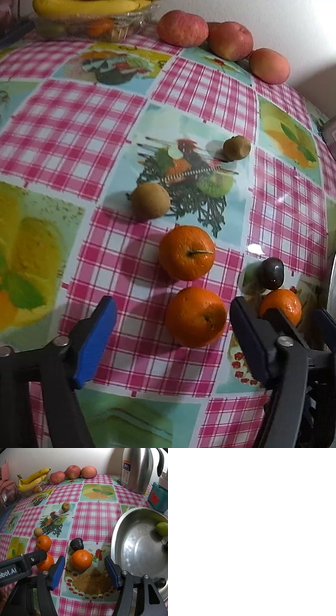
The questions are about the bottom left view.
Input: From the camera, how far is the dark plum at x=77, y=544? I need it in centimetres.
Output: 14.4cm
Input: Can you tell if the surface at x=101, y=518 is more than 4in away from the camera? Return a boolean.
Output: True
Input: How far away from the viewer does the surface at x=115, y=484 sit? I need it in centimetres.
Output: 26.6cm
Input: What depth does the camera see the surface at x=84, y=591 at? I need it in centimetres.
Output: 11.6cm
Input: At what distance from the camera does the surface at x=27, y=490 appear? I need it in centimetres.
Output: 29.1cm
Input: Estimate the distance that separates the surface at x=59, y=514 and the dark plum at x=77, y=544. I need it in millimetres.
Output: 118mm
